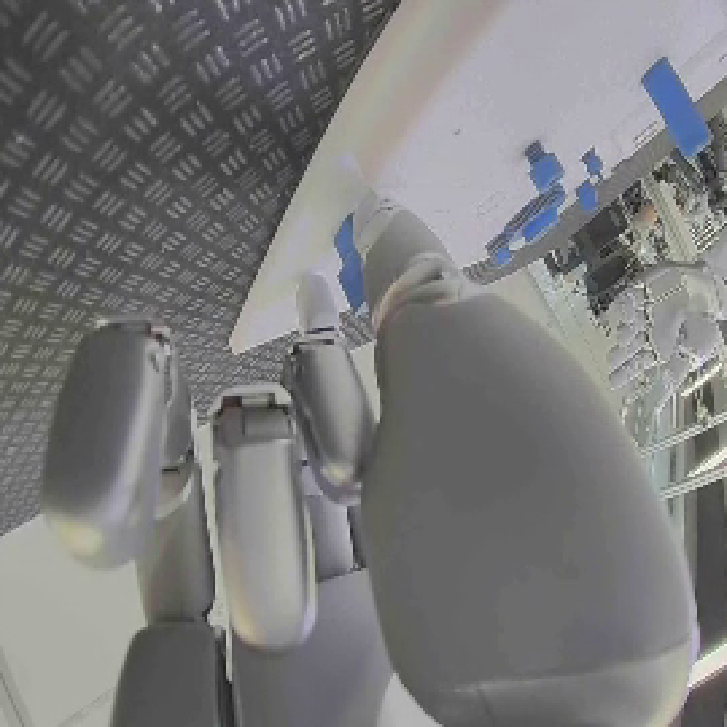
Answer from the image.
Relative to the camera, point [230, 286] sits at a depth of 5.7 inches.
Looking at point [416, 122] and point [537, 205], the camera sits closer to point [416, 122].
Point [149, 267] is at a depth of 4.1 inches.
Relative to the camera, point [467, 20] sits at a depth of 2.5 inches.
The camera sees point [685, 114] at a depth of 3.9 inches.
The distance from the camera to point [644, 60] comes out to 3.9 inches.
